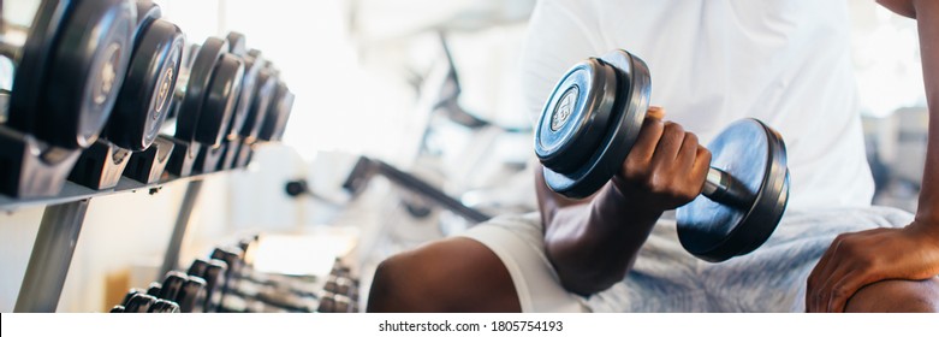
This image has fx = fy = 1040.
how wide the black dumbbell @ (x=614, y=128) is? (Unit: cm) About 13.6 centimetres.
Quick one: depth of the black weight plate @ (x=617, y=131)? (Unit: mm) The depth is 985 millimetres.
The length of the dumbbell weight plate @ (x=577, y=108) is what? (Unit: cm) 15.1 centimetres or so.
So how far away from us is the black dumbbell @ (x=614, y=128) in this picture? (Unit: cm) Around 98.9 centimetres.
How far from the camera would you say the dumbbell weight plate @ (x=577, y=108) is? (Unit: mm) 1015 millimetres, roughly.
